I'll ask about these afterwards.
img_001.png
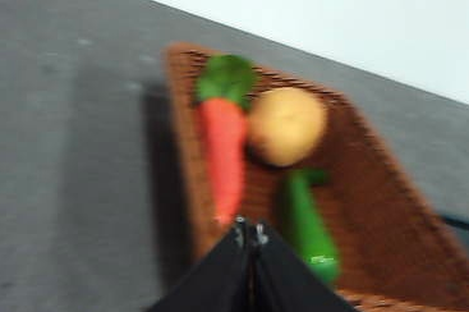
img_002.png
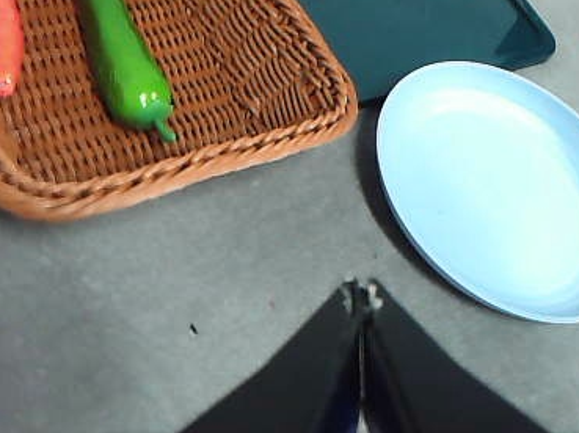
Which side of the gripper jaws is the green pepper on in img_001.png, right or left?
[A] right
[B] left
A
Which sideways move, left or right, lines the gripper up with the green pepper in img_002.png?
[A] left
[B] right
A
